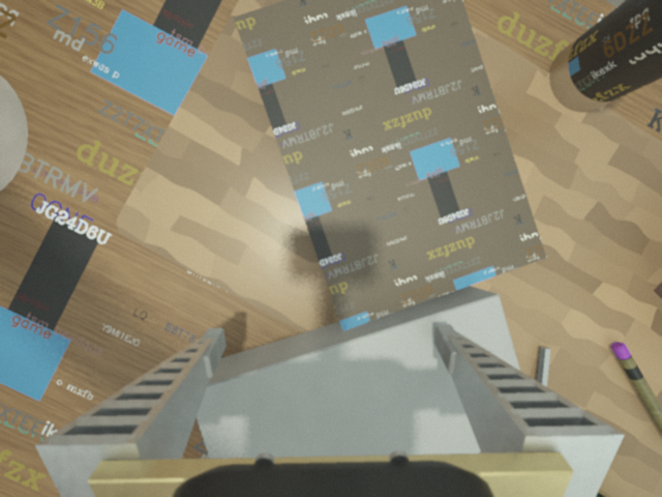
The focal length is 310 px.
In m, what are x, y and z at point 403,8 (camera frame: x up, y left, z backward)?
(0.129, -0.039, -0.170)

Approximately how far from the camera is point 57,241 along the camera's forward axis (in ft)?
0.619

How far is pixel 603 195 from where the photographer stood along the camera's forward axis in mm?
201

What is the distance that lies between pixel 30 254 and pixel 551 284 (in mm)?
322

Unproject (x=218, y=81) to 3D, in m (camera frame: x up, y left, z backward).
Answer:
(0.101, 0.068, -0.190)

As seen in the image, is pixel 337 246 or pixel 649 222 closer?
pixel 337 246

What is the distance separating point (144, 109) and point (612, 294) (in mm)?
316

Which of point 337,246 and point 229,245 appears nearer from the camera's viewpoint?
point 337,246

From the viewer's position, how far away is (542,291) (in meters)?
0.201

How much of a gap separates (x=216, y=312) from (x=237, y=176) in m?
0.084

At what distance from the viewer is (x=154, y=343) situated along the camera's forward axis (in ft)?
0.631

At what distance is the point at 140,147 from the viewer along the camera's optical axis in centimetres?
19.0

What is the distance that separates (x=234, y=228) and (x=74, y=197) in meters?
0.096

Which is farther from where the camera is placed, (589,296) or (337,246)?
(589,296)

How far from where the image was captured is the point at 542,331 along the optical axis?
201 mm

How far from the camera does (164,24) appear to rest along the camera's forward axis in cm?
18.9

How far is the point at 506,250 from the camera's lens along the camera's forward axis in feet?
0.574
